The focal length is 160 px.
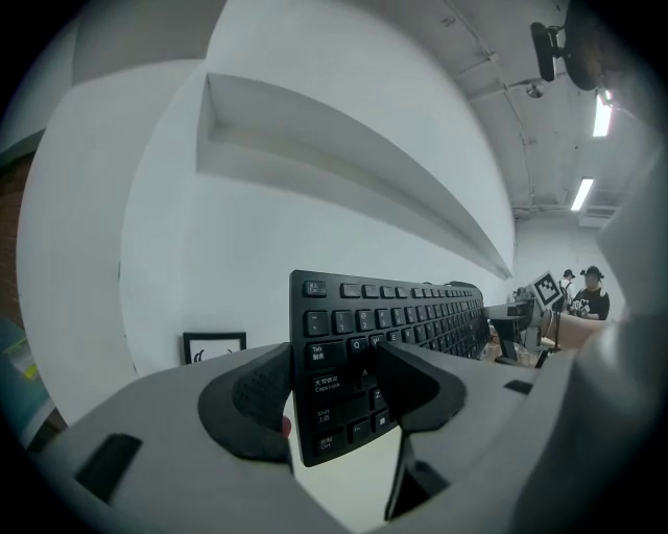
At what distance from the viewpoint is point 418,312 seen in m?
0.12

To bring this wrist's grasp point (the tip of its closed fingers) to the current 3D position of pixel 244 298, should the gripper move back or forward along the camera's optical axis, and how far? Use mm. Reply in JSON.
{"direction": "forward", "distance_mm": 245}

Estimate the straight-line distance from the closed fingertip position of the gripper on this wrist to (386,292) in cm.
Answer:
4.5

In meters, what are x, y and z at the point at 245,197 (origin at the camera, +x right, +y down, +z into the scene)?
(-0.218, -0.165, 0.337)

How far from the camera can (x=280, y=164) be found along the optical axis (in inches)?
14.36

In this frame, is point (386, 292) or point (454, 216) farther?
point (454, 216)

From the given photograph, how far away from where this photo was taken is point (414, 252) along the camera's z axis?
647 millimetres

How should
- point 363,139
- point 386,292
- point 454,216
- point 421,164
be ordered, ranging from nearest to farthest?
point 386,292 < point 363,139 < point 421,164 < point 454,216

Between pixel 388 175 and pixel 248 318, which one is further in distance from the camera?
pixel 388 175

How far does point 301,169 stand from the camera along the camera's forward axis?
39.3 cm

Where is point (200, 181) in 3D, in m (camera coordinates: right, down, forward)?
(-0.318, -0.197, 0.279)

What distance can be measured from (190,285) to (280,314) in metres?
0.24

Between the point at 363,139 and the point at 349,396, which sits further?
the point at 363,139

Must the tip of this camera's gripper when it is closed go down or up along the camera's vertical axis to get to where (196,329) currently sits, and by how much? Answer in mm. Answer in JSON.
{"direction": "down", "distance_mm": 103}

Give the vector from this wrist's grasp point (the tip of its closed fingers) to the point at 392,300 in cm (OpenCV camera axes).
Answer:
(3.6, -2.6, 0.5)

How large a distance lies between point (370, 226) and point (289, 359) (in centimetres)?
49.9

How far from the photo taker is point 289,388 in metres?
0.07

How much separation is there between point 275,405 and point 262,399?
1.3 cm

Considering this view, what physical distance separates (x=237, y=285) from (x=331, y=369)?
1.154 feet

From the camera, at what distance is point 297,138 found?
0.34 m

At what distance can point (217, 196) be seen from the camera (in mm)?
305

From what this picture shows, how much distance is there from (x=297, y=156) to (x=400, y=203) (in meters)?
0.42

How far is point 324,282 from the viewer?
0.329ft

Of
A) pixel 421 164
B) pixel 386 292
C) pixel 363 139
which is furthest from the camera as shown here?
pixel 421 164

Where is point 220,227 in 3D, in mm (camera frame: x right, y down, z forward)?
(-268, -88, 317)

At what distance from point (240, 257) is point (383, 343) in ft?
1.22

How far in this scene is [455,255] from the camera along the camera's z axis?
0.85 metres
